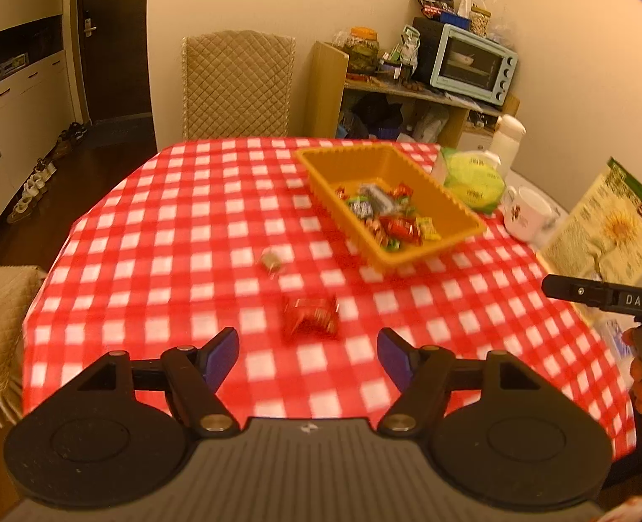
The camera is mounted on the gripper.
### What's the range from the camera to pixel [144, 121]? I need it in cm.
235.7 cm

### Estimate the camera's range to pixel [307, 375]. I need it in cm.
31.1 cm

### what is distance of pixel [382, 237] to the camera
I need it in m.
0.452 m

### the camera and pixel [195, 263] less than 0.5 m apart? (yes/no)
Yes

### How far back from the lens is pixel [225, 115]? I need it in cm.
109.4 cm

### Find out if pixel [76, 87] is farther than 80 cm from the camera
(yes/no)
Yes

